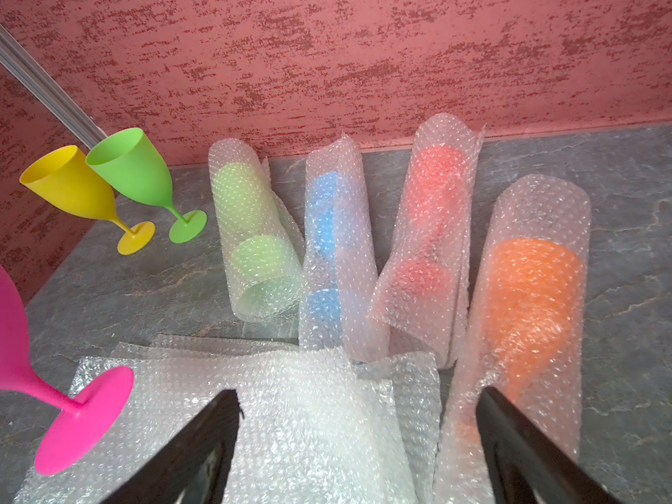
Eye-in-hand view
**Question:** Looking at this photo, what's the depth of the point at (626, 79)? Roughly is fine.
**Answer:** I'd estimate 0.38 meters.

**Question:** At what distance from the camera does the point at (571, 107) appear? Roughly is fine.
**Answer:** Somewhere near 0.43 meters.

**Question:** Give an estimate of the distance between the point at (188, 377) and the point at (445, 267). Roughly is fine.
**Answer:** 0.32 meters

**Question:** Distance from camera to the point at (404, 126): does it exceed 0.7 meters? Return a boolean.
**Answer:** false

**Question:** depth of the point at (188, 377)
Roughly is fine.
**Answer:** It's 0.36 meters away.

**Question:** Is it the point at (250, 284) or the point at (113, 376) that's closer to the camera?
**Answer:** Should be the point at (113, 376).

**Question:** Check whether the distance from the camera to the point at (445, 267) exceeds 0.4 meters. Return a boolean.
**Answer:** false

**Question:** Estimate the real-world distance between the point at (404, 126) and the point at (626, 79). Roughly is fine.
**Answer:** roughly 0.33 meters

